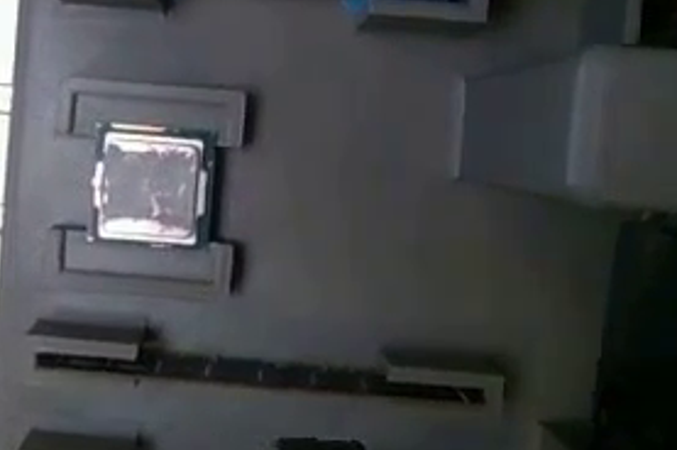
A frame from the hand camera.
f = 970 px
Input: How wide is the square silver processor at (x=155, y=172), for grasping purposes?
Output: 1.4 inches.
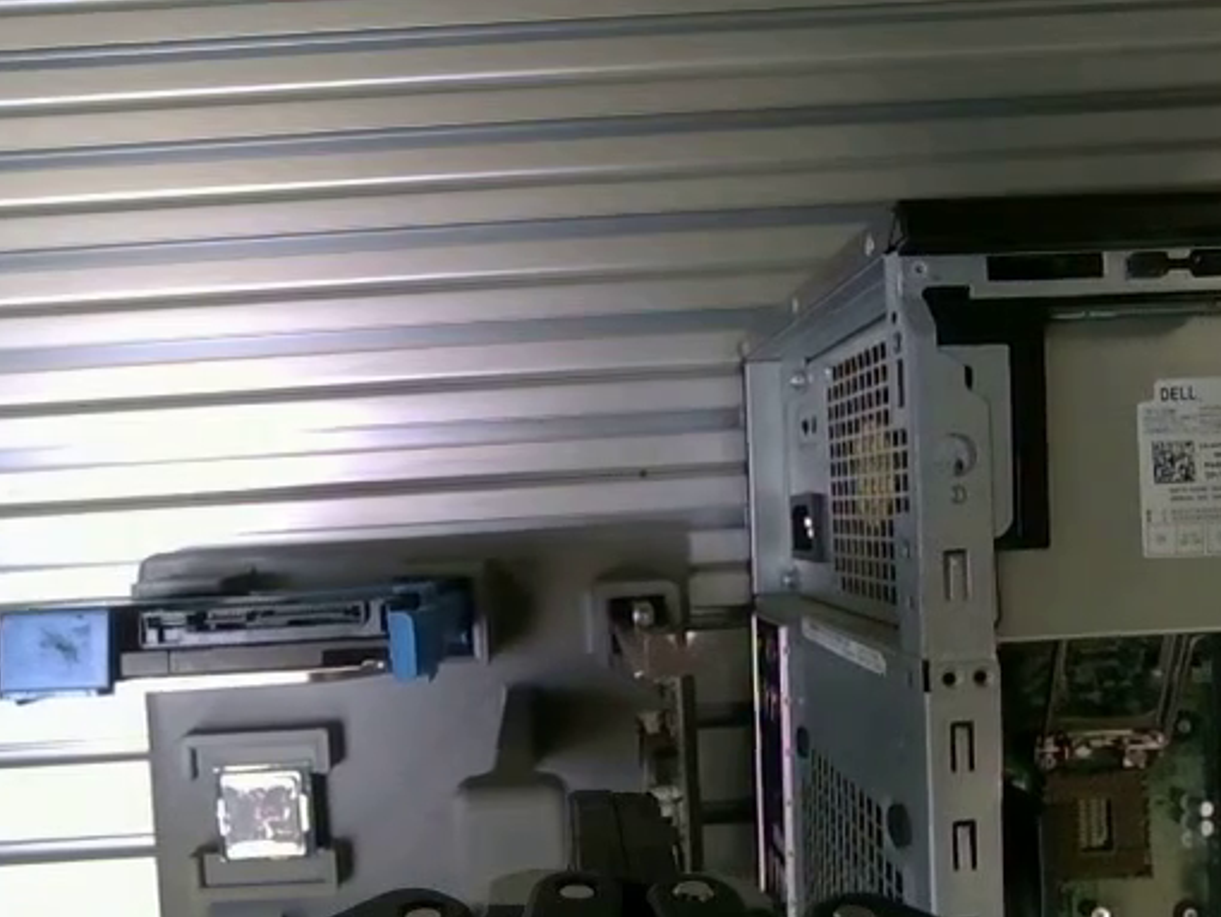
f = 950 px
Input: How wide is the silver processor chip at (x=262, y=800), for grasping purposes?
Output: 1.4 inches.
